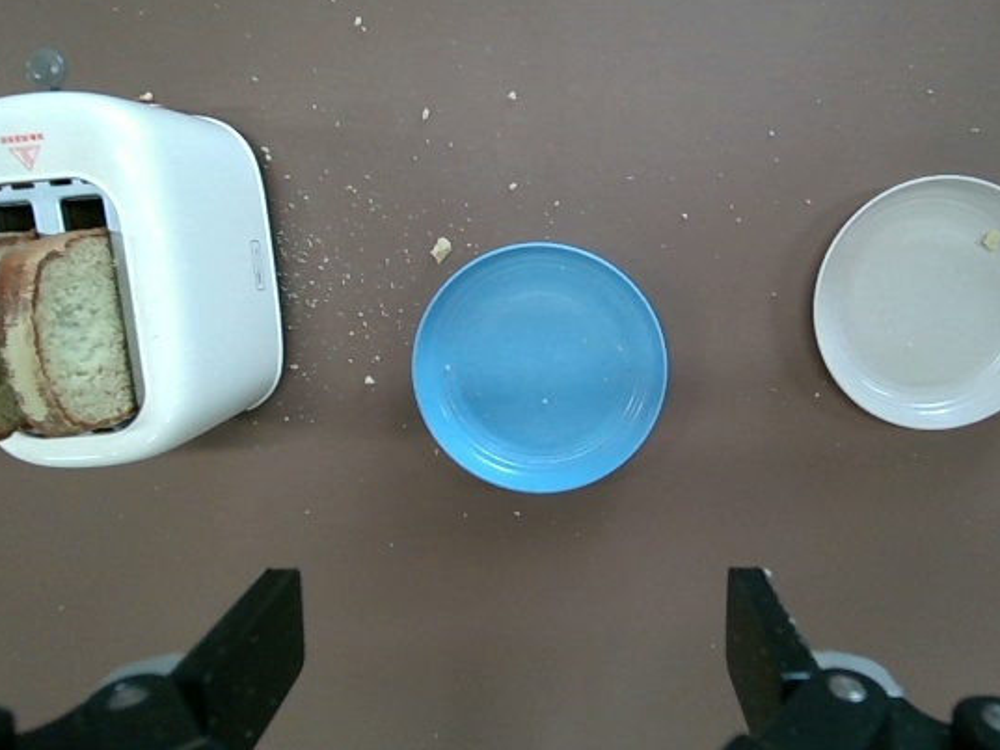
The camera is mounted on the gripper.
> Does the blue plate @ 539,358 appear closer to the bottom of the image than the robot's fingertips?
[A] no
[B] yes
A
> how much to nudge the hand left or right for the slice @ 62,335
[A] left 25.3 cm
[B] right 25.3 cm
A
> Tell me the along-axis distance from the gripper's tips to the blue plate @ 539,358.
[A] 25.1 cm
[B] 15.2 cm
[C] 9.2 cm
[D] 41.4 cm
D
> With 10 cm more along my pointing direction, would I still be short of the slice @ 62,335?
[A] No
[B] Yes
B
